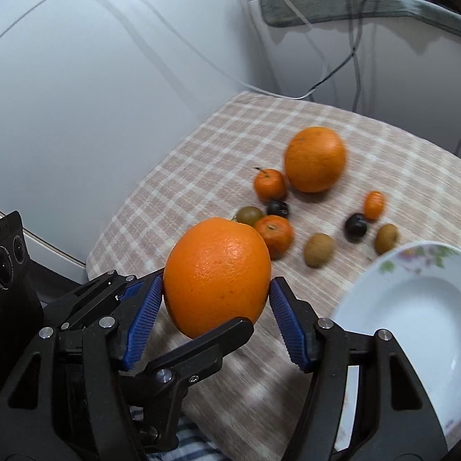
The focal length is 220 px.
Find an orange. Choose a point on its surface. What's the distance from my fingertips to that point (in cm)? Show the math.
Where the fingertips would meet: pixel (215, 284), depth ≈ 12.9 cm
Orange: pixel (216, 277), depth ≈ 10.3 cm
Forward = object depth − fingertip depth = 10.3 − 12.9 = -2.6 cm
Right of the fingertips ≈ 0.0 cm
Down from the fingertips ≈ -1.1 cm
Total distance = √(forward² + right² + down²) = √((-2.6)² + 0.0² + (-1.1)²) = 2.8 cm
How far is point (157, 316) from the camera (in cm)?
22.1
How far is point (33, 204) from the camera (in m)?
0.27
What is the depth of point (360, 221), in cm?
16.2
